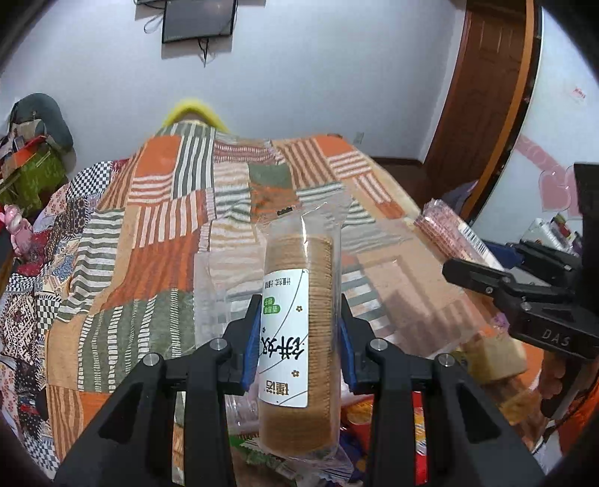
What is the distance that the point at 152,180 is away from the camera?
1.509 ft

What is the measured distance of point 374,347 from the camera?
0.074 metres

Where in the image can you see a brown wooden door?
(483, 93)

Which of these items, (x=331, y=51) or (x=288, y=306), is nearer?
(x=288, y=306)

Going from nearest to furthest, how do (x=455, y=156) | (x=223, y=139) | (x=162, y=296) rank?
(x=162, y=296) < (x=223, y=139) < (x=455, y=156)

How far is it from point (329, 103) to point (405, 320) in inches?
61.61

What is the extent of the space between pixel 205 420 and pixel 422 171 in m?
2.448

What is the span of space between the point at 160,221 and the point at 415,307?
1.544 ft

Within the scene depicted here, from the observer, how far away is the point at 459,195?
1.373 m

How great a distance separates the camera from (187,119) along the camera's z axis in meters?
1.118

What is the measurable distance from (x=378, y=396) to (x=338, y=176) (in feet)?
1.843

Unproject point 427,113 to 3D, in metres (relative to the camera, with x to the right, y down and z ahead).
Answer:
(1.187, -1.200, 1.664)

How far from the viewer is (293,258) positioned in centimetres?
9.9

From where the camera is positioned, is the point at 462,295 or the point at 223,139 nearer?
the point at 462,295

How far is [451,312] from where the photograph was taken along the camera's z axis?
0.239m

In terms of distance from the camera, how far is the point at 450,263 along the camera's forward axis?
0.127 metres

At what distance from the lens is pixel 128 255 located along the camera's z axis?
1.158ft

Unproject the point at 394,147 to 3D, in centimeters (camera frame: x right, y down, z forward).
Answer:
(86.5, -87.1, 186.5)
